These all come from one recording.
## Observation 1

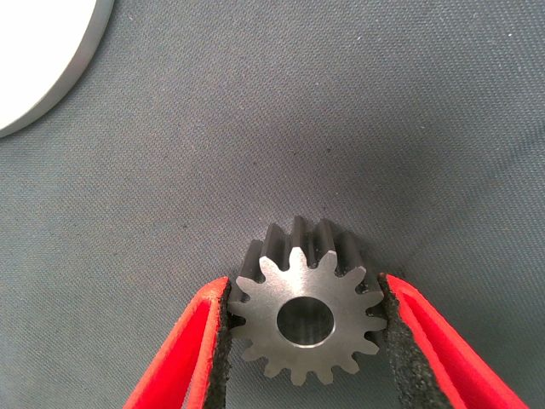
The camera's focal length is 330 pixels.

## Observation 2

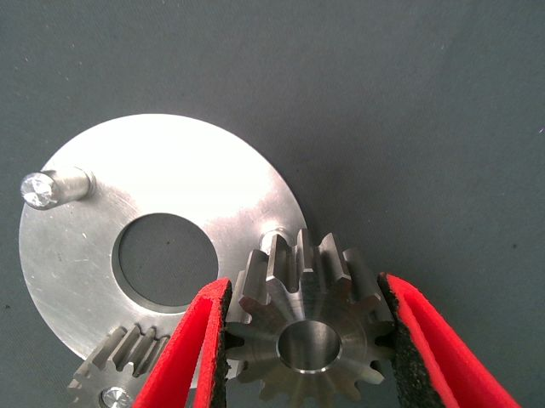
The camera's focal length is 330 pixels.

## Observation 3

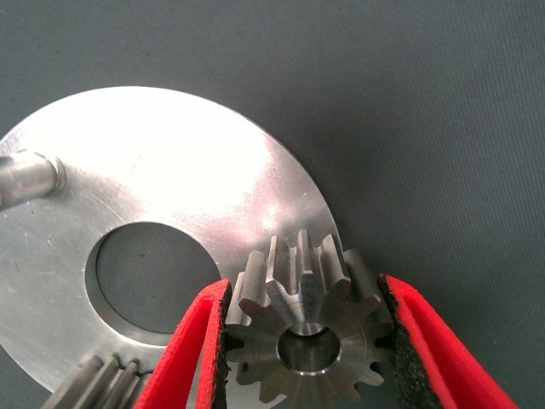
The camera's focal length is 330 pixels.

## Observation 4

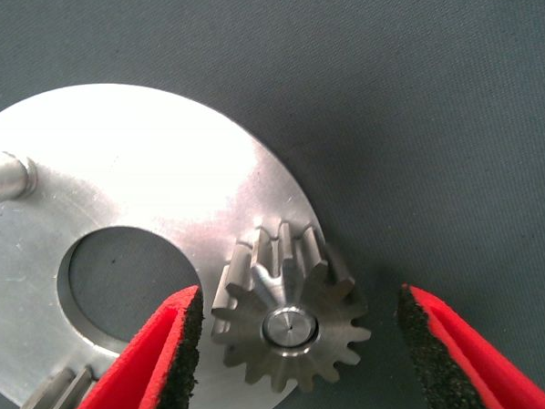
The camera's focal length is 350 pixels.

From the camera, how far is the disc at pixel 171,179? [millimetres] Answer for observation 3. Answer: The camera is 106 millimeters from the disc at pixel 171,179.
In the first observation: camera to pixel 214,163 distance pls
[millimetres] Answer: Roughly 100 millimeters.
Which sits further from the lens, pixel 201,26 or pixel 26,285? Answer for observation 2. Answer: My answer is pixel 26,285.
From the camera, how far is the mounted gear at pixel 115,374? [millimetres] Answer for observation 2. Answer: The camera is 134 millimeters from the mounted gear at pixel 115,374.
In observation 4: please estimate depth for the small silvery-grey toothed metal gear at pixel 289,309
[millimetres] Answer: About 90 millimeters.
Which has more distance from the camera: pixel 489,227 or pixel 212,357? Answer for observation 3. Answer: Pixel 489,227 lies farther out.
